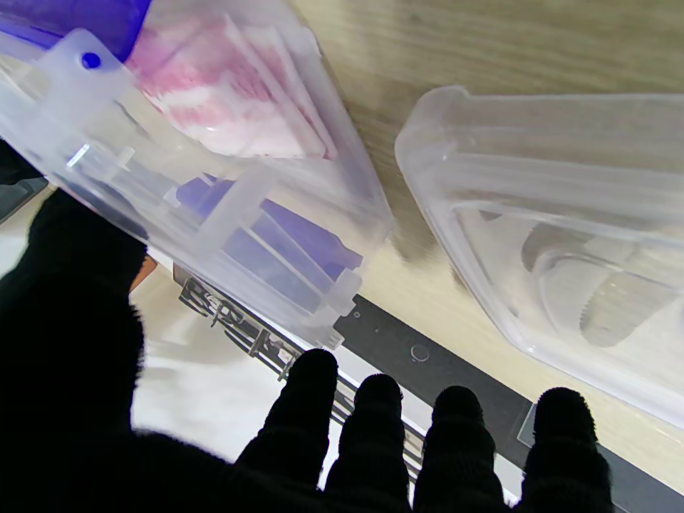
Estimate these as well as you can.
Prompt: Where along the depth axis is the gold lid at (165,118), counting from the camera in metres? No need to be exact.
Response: Not in view

Prompt: Tell me the distance from the viewpoint to the container at (578,235). In metres, please. No need to be exact.
Response: 0.10 m

Prompt: Distance, point (558,288) to point (570,363) in metres? No need to be exact.
Response: 0.06 m

